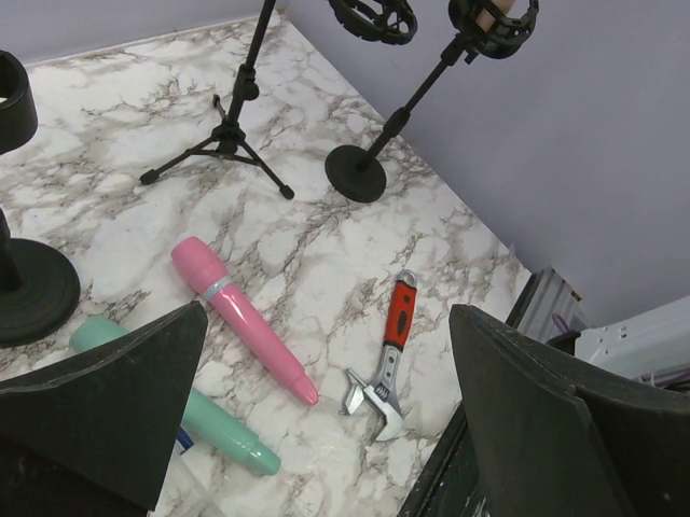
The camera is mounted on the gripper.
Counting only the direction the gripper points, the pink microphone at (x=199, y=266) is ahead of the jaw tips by 8.4 inches.
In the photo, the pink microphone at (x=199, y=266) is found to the left of the gripper.
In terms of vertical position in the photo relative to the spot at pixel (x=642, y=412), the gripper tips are further up.
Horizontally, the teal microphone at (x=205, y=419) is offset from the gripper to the left.
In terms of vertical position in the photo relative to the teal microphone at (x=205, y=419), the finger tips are further up.
